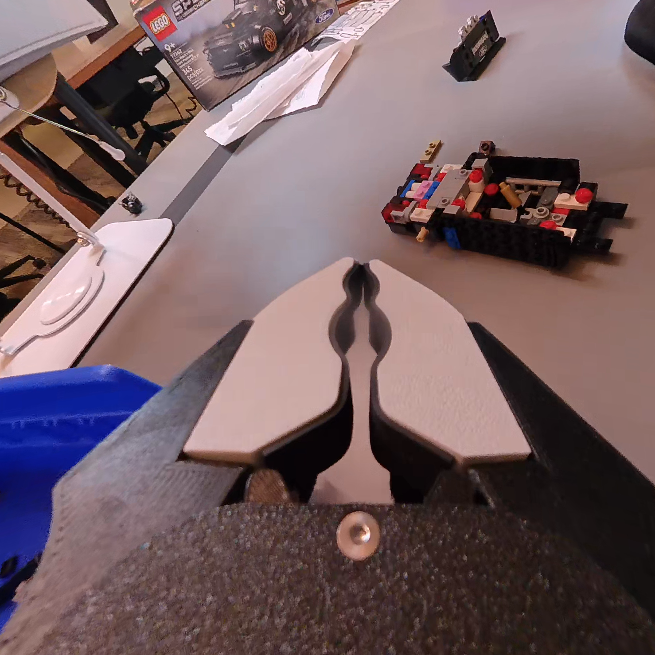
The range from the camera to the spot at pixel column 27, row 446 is 0.224 m.
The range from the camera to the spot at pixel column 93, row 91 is 1.416 m.
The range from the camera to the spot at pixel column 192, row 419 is 0.074 m.
